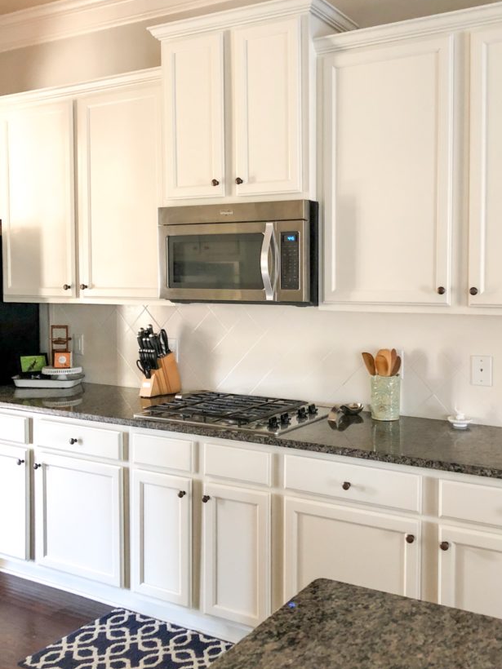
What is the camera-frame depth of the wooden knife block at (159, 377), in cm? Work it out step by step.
Edge pixels: (168, 353), (168, 395)
Actual size across the view ~ 21.3 cm
Size in pixels = 395 - 353 = 42 px
Focal length ~ 660 px
Distance = focal length * actual size / size in pixels = 660 * 21.3 / 42 = 334.7 cm
